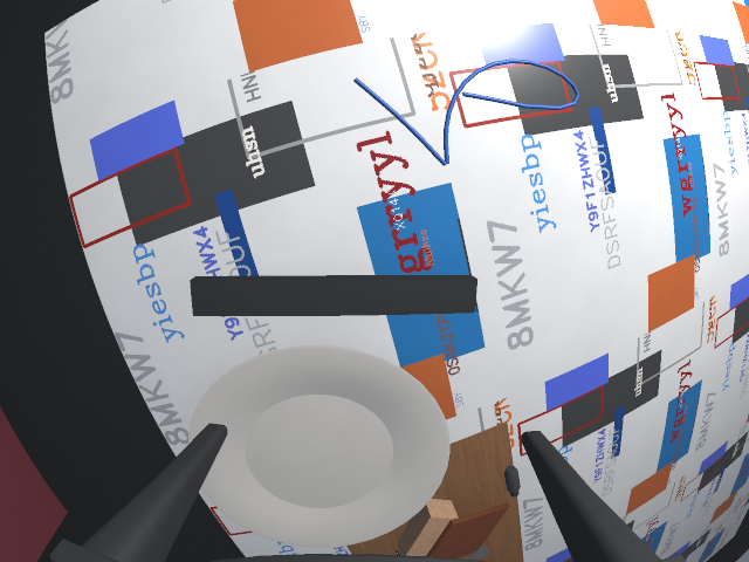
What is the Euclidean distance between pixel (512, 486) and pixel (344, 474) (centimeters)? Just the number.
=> 19
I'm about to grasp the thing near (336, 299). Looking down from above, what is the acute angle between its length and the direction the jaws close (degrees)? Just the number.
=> 0
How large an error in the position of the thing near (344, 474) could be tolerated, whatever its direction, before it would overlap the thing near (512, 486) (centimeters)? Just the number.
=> 8
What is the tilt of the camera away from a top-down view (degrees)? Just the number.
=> 15
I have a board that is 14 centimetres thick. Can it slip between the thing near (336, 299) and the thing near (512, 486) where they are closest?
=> Yes
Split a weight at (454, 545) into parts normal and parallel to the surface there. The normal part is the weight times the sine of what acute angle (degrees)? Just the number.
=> 69
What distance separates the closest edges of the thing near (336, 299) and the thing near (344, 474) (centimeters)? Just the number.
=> 2
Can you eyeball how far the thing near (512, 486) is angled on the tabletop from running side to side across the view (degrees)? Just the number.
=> 72
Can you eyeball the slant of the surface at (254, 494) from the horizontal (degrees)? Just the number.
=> 18
